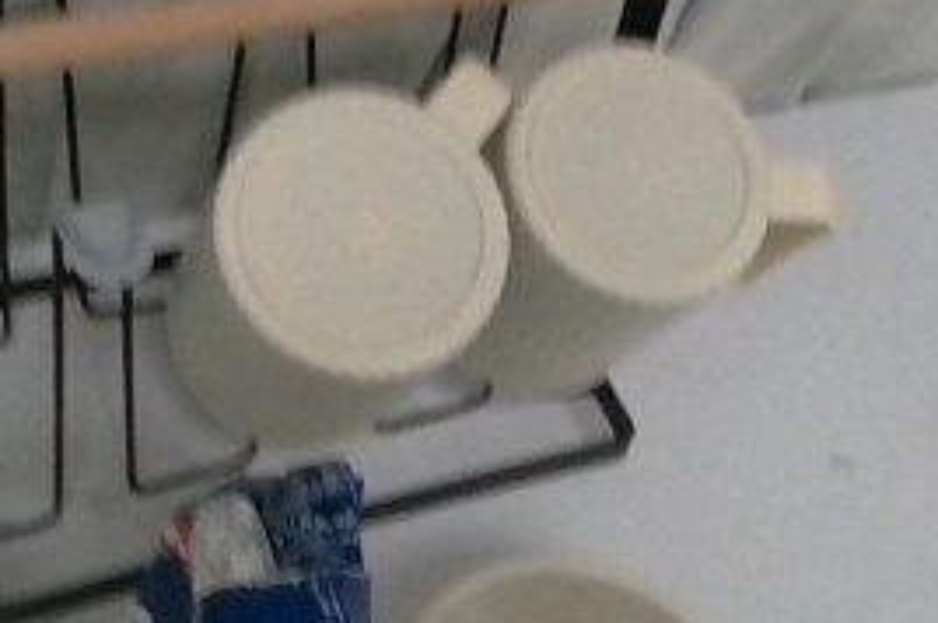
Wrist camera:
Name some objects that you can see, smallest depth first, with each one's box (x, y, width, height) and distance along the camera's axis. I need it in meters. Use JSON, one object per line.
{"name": "white mug", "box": [168, 60, 340, 384], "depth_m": 0.340}
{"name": "white mug", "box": [462, 46, 374, 353], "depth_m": 0.367}

